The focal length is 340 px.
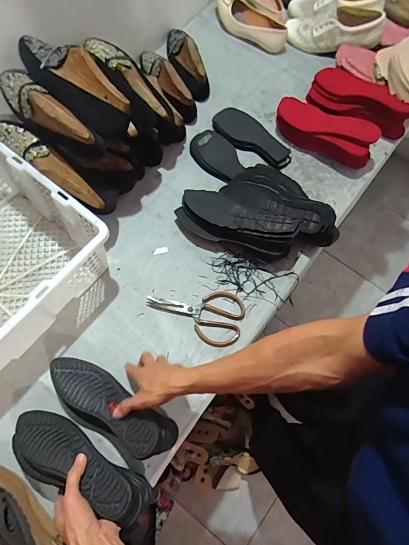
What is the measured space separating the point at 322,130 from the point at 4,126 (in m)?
0.661

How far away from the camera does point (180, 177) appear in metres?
0.815

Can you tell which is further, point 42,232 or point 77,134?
point 42,232

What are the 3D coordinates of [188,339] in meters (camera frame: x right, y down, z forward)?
(-0.033, 0.136, 0.685)

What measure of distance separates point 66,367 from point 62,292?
0.160 metres

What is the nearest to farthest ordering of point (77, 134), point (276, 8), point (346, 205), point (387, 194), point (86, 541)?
point (86, 541) < point (77, 134) < point (346, 205) < point (276, 8) < point (387, 194)

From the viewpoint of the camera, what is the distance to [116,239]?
763 mm

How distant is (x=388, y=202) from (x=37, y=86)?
150.2cm

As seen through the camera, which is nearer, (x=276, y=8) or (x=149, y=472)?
(x=149, y=472)

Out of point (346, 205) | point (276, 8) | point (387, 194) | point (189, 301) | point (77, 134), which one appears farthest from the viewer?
point (387, 194)

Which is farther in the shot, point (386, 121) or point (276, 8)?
point (276, 8)

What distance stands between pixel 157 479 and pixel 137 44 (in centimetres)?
105.6

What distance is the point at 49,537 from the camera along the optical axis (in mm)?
532

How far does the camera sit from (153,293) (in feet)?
2.357

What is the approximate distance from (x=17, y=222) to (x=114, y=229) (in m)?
0.215

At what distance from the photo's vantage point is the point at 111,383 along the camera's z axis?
1.980 feet

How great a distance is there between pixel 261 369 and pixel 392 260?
1.271 meters

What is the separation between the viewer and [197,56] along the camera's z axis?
0.849m

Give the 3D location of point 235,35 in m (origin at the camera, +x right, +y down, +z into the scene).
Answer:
(0.087, -0.653, 0.962)

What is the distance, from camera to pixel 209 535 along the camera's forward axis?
3.765 ft

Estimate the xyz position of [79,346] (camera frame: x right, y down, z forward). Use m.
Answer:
(-0.250, 0.149, 0.674)

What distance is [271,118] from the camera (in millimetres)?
881

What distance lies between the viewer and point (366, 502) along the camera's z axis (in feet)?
1.106
